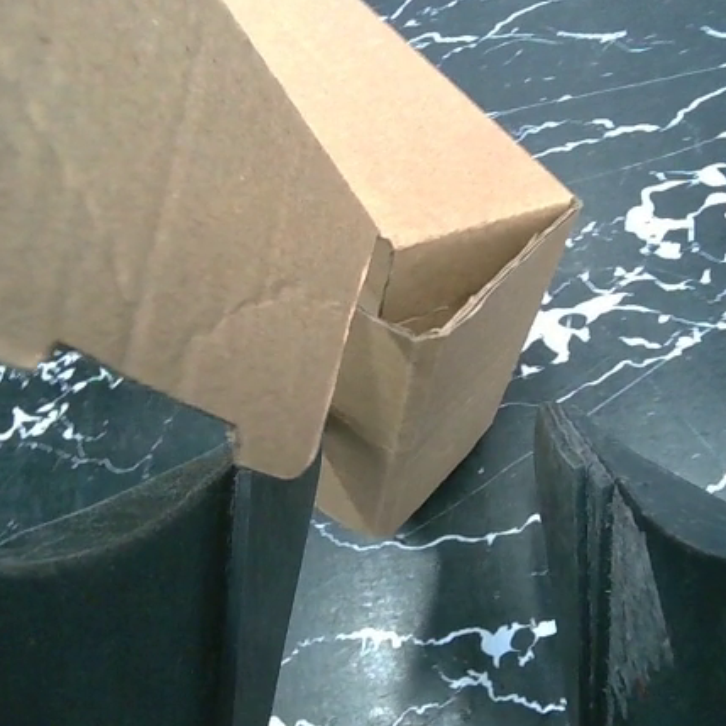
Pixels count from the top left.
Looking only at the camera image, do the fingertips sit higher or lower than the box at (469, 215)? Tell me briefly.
The fingertips are lower in the camera image.
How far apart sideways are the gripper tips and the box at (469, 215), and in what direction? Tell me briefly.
About 0.011 metres right, I think.
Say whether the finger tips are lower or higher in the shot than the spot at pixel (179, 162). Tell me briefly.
The finger tips are lower in the shot.
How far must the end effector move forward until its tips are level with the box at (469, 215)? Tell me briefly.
I'd say 0.020 metres.
